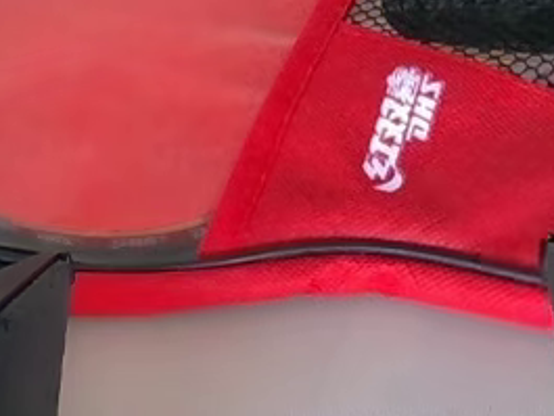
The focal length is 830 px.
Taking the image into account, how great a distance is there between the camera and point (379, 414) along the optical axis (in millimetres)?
209

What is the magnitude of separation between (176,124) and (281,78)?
0.03m

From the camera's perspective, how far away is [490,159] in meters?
0.22

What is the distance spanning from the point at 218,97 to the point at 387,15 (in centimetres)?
5.8

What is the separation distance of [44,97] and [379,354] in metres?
0.13

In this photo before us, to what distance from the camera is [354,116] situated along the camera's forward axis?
230mm

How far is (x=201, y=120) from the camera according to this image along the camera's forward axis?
241mm

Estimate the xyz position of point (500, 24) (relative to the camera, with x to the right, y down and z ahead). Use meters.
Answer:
(0.067, -0.055, 0.252)

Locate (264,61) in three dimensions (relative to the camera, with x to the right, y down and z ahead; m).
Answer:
(-0.004, -0.044, 0.252)

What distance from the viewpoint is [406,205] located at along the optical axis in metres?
0.21

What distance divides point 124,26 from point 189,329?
10.5cm

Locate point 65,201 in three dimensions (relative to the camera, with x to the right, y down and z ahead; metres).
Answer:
(-0.059, -0.002, 0.228)

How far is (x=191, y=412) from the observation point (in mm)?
211

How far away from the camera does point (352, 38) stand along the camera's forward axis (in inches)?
9.82

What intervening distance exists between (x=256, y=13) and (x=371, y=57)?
45 millimetres

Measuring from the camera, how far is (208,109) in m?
0.24

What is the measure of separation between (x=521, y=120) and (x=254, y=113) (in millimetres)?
73

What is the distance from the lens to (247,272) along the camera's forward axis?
0.21 metres
